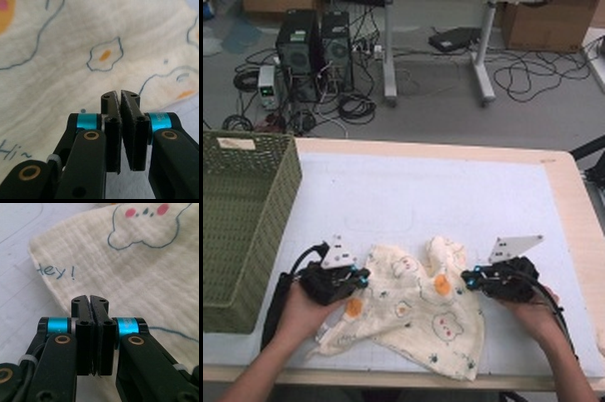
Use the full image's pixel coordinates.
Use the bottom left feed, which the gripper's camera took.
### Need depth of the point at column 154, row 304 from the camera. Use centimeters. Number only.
12.0

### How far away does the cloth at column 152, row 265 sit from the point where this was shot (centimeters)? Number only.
14.0

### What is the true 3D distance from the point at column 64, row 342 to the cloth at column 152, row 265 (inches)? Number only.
3.9

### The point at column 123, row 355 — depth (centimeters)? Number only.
7.3

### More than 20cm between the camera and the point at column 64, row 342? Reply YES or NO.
NO

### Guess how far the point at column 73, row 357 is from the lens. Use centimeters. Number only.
6.0

